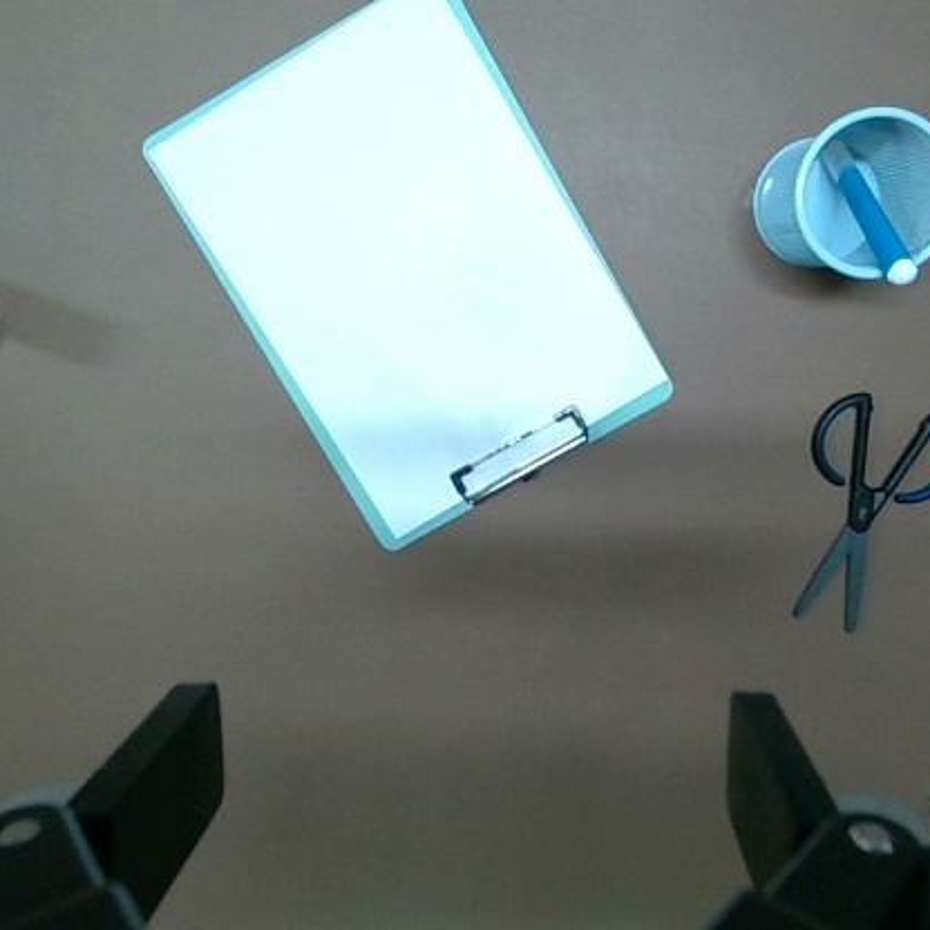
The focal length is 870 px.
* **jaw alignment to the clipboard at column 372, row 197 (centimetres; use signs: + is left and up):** 9.2, 14.1
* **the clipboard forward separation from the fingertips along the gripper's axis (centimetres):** 40.6
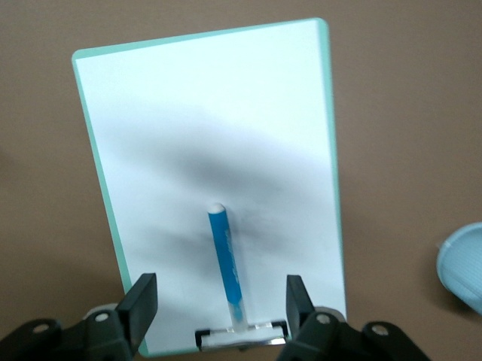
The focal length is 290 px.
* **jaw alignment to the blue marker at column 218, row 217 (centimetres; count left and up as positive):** 1.0, 1.5
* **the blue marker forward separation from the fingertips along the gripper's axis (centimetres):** 10.6
